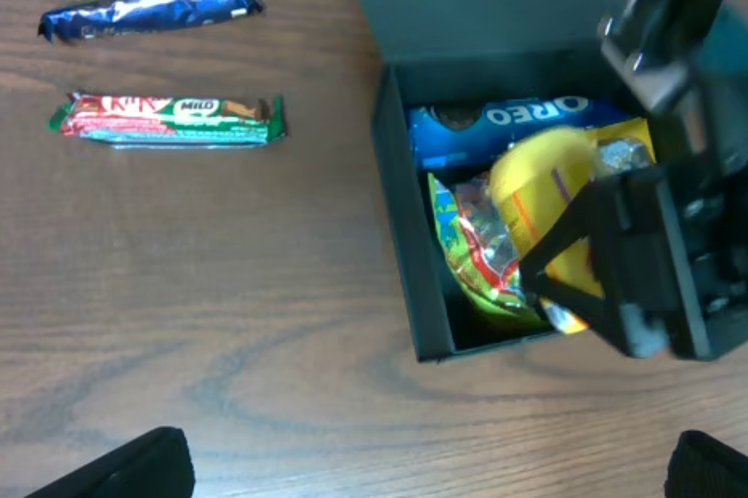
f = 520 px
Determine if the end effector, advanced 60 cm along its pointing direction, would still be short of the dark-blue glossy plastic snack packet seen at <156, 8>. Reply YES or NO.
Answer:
NO
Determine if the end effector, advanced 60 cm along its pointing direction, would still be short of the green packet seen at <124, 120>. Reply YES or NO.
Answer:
NO
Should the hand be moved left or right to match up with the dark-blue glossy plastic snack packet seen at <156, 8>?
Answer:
left
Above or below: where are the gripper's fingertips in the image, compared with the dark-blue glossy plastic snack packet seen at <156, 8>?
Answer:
below
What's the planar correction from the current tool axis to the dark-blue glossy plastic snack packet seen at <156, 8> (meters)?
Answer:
left 0.181 m, up 0.080 m
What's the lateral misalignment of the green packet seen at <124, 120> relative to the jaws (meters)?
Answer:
left 0.190 m
